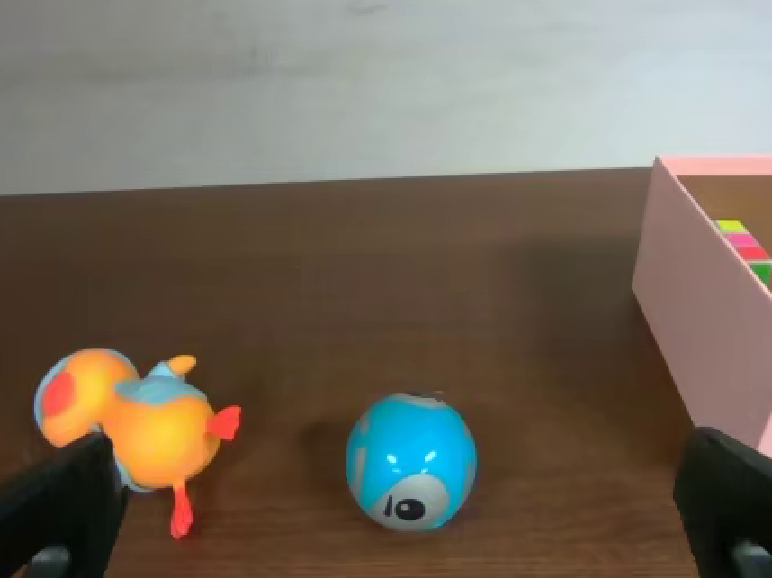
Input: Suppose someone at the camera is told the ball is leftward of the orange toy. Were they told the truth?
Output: no
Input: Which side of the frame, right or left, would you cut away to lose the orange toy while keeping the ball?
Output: left
